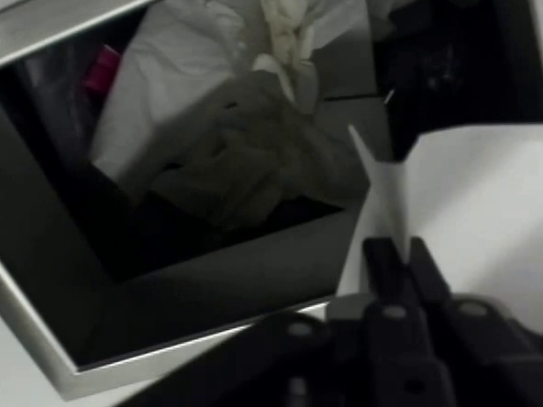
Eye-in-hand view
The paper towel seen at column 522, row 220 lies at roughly 16.5 cm from the camera.
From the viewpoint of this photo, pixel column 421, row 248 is 15.8 cm away.
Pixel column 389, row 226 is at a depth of 16.6 cm.
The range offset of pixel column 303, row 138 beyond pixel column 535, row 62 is 23.8 cm.
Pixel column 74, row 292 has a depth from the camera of 37.3 cm.
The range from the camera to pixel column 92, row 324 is 37.7 cm.
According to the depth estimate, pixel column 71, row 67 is 47.0 cm from the camera.
